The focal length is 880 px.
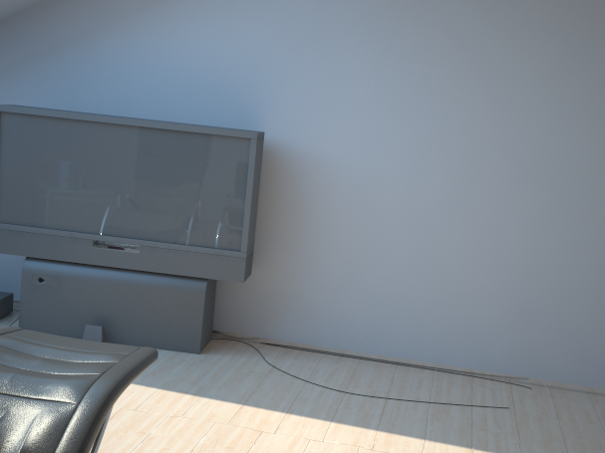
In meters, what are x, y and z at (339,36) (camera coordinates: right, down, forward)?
(0.24, -1.22, 5.74)

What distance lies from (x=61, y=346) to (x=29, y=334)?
173mm

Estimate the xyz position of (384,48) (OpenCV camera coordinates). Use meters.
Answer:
(0.52, -1.13, 5.69)

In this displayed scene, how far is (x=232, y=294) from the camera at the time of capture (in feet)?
19.9

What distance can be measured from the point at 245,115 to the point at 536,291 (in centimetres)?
222

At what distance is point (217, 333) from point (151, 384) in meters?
1.18

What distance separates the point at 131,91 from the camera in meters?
6.04

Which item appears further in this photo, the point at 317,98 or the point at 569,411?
the point at 317,98

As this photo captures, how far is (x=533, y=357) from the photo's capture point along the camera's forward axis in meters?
5.75

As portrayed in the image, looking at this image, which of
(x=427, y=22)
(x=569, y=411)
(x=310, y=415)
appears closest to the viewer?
(x=310, y=415)

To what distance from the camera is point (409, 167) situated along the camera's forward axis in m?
5.75

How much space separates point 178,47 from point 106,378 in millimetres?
3512

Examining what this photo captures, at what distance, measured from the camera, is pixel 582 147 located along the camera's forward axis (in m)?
5.54

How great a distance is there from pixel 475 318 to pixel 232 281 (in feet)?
5.29

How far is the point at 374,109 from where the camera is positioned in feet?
18.9

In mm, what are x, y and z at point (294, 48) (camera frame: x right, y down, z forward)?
(-51, -1154, 5800)

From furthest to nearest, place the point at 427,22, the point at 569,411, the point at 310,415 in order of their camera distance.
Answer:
the point at 427,22 → the point at 569,411 → the point at 310,415

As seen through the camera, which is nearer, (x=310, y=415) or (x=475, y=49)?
(x=310, y=415)

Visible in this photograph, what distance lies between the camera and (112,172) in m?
5.63

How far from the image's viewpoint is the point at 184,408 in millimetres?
4664

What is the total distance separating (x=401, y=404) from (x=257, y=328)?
1.37m

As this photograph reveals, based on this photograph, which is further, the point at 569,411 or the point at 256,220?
the point at 256,220

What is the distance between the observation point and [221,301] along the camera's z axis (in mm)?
6098
